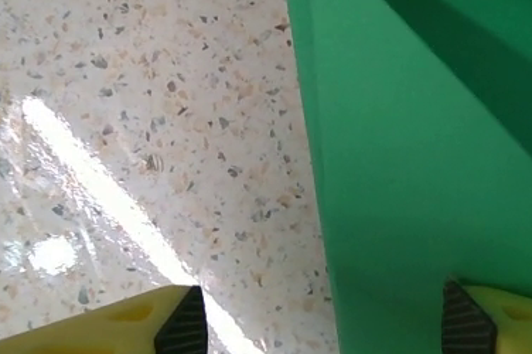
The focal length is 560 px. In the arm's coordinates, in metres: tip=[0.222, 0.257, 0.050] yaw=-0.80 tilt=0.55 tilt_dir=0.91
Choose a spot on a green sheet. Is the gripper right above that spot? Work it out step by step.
Green sheet: at (471, 122)
Where the gripper would land: (333, 285)
Gap right in the picture ≈ 0.024 m
Gap up in the picture ≈ 0.032 m
Picture right, in the arm's axes = (cos(yaw), sin(yaw)) = (cos(-0.80), sin(-0.80)) = (0.697, -0.717)
Picture up, in the arm's axes = (-sin(yaw), cos(yaw)) = (0.717, 0.697)
Move = gap right × picture right + gap up × picture up = 0.024 × (0.697, -0.717) + 0.032 × (0.717, 0.697) = (0.040, 0.005) m
New position = tip + move = (0.222, 0.257) + (0.040, 0.005) = (0.262, 0.262) m
Distance to move = √(0.040² + 0.005²) = 0.040 m
Lined up (within 0.02 m)? 0.040 ≥ 0.02, so no
